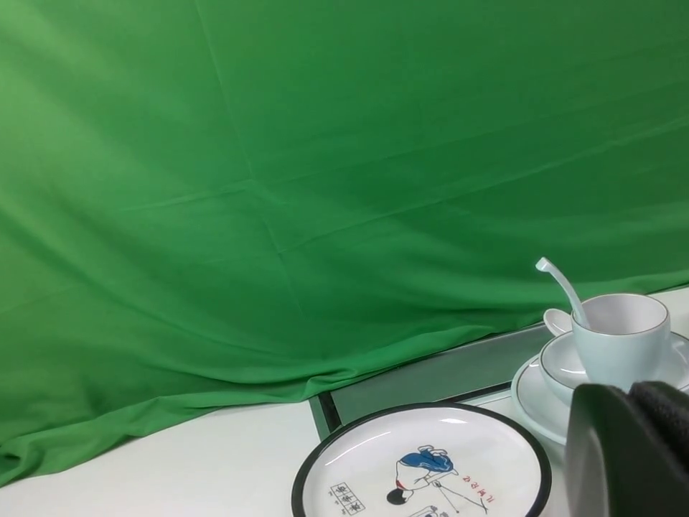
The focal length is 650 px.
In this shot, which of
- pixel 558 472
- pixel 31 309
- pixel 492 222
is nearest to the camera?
pixel 558 472

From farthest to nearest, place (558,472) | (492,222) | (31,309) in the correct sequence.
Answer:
(492,222)
(31,309)
(558,472)

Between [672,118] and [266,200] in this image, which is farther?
[672,118]

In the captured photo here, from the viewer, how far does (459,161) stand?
66.3 centimetres

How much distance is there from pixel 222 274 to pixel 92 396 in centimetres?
17.5

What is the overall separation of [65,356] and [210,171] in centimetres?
22.9

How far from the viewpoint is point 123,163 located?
60.5cm

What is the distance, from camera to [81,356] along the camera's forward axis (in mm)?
643

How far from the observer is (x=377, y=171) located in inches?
25.51

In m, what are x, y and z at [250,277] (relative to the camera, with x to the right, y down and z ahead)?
(-0.093, 0.019, 0.649)

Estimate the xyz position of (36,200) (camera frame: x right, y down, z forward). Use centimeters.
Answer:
(-27.9, -5.2, 60.2)

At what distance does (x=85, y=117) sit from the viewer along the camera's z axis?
23.34 inches

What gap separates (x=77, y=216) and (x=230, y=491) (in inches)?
11.23

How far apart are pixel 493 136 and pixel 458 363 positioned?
0.776 feet

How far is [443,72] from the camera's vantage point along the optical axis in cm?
63.5

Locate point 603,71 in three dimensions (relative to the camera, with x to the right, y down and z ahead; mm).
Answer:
(267, -193, 663)

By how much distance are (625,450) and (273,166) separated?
1.834 ft

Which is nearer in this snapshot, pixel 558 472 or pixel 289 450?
pixel 558 472

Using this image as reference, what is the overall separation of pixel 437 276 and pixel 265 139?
0.748ft

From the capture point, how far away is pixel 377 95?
2.062ft

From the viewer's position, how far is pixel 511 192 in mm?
682

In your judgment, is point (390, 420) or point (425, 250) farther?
point (425, 250)

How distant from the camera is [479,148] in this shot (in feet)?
2.174
